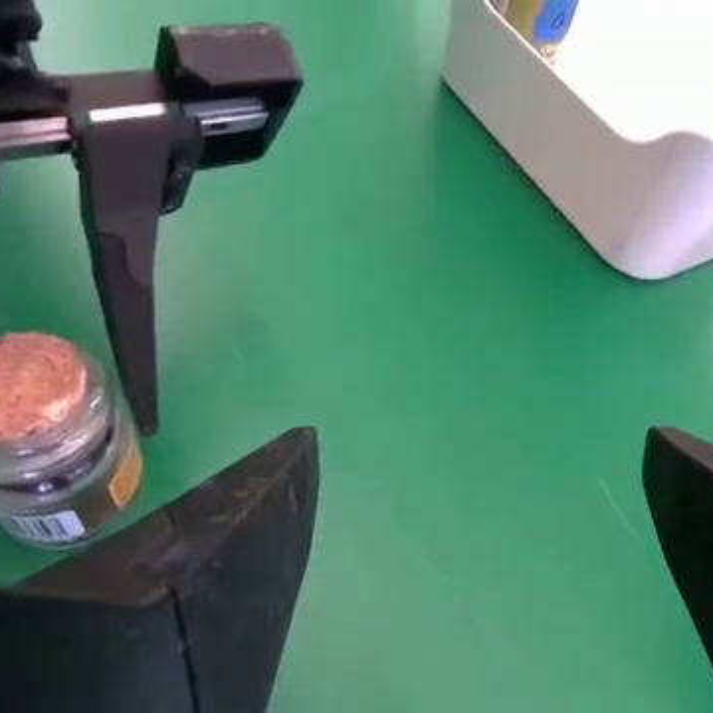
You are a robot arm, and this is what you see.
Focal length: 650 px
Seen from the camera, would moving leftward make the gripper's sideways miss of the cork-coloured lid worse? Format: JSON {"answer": "no"}
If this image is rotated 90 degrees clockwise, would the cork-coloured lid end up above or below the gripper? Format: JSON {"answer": "above"}
